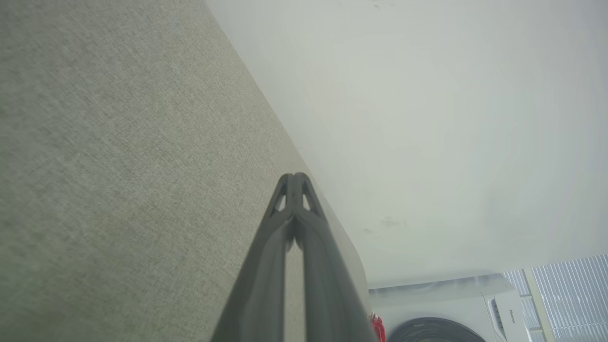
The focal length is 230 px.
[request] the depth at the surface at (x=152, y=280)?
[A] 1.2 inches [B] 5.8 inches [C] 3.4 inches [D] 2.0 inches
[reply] B
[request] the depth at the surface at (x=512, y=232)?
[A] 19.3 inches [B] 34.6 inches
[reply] B
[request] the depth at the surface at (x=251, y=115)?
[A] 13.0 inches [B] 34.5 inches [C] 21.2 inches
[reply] A
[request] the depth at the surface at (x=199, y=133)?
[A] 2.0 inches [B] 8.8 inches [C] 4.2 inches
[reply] B
